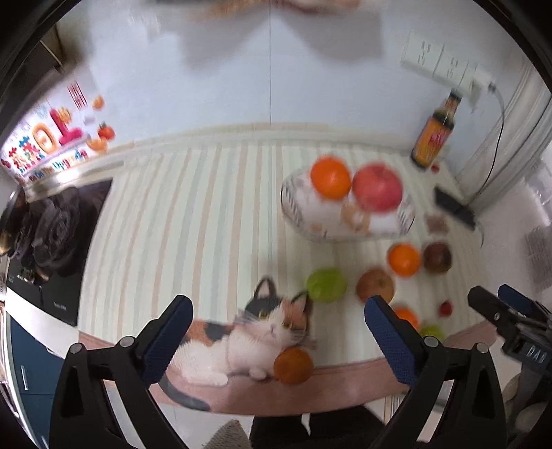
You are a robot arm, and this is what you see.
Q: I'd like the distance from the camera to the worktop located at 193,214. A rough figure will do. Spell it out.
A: three hundred ninety-seven millimetres
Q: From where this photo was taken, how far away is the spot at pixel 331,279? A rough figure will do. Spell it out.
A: two hundred ninety-four millimetres
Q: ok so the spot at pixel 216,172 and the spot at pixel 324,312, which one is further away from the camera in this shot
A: the spot at pixel 216,172
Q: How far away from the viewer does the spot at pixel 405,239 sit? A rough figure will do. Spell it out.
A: three hundred seventy-seven millimetres
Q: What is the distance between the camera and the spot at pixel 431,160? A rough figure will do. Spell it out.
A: four hundred thirty-two millimetres
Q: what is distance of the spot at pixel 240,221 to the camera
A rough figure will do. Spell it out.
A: three hundred ninety-one millimetres
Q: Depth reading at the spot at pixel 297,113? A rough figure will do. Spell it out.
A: four hundred twenty-four millimetres
